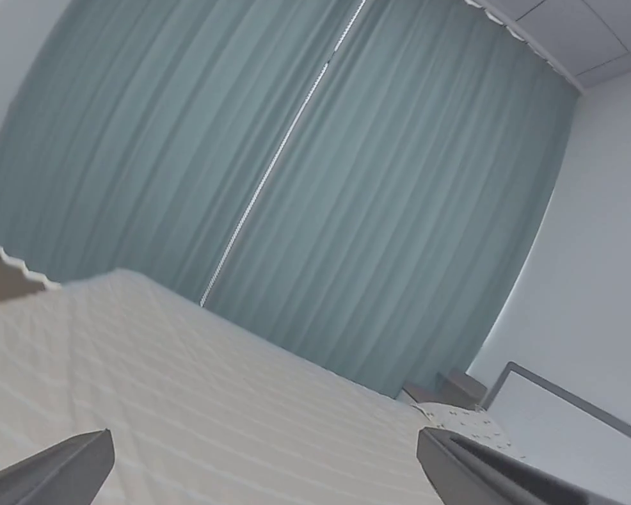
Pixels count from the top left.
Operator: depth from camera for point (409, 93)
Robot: 1850 mm
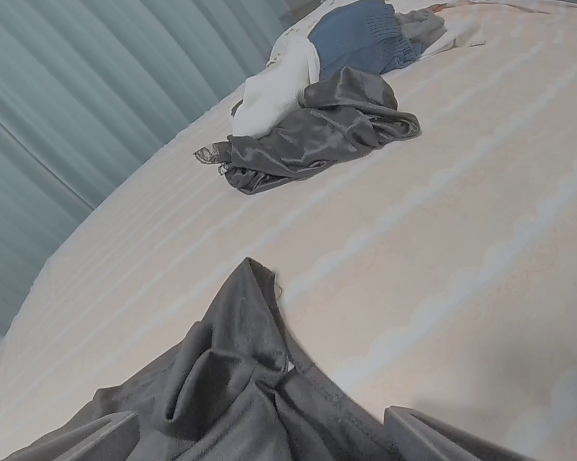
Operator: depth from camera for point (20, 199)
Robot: 1184 mm
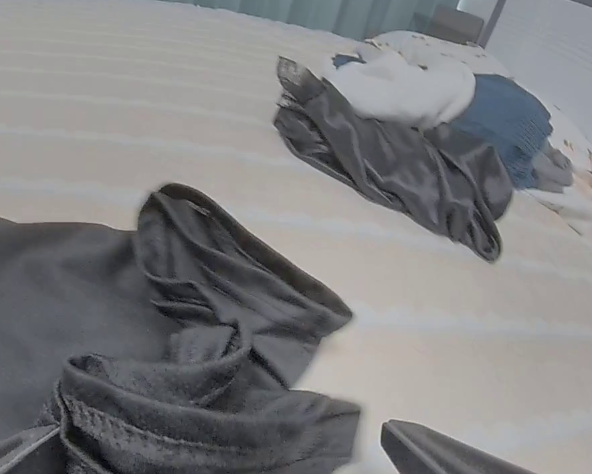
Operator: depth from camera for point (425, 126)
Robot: 350 mm
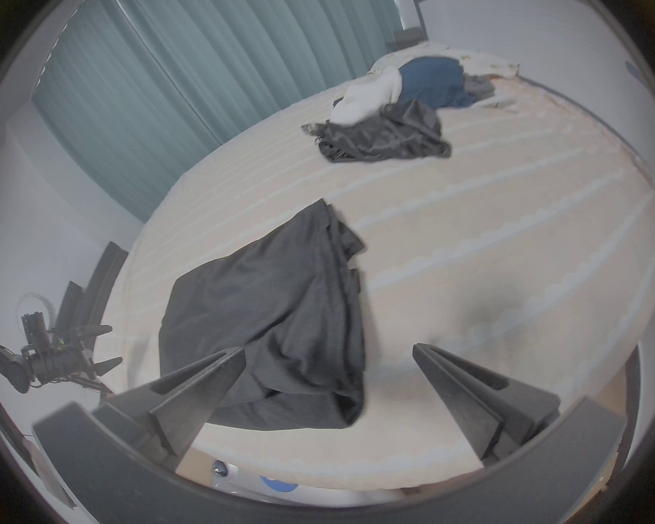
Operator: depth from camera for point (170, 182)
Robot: 1434 mm
